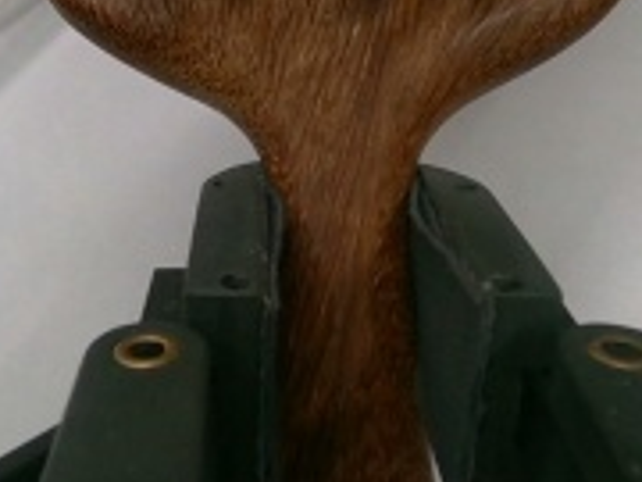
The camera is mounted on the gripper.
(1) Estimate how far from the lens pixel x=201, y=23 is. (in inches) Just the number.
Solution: 4
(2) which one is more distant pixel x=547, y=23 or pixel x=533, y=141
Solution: pixel x=533, y=141
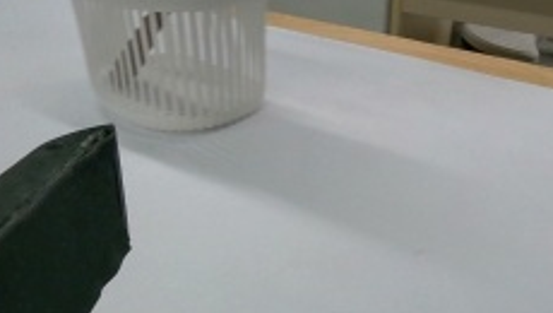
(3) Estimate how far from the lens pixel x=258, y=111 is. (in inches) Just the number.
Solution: 14
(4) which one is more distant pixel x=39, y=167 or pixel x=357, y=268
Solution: pixel x=357, y=268
